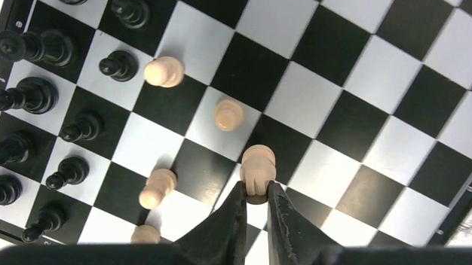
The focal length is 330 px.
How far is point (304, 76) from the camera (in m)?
0.174
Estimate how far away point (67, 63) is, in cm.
16.4
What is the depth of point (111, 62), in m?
0.150
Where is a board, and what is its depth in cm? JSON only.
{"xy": [391, 72], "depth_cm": 17.4}
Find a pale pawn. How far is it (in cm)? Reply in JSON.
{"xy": [258, 171], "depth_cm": 14.3}
